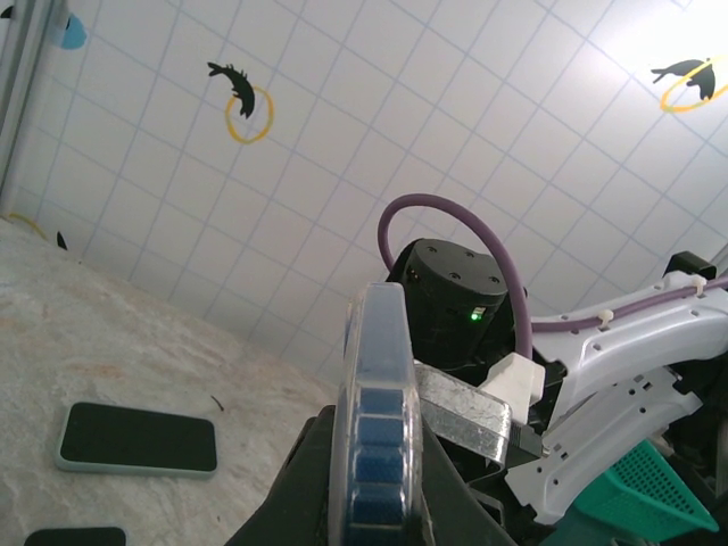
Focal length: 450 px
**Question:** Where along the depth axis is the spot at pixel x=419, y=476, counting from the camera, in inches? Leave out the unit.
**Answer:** 2.5

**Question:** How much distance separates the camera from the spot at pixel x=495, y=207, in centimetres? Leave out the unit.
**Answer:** 68.8

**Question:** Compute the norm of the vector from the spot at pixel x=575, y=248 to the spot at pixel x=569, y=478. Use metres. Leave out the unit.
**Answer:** 0.392

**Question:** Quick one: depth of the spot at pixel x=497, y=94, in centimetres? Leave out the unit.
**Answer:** 62.7

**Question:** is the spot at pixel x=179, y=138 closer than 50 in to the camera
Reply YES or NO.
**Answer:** YES

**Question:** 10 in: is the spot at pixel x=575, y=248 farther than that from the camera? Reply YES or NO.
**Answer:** YES

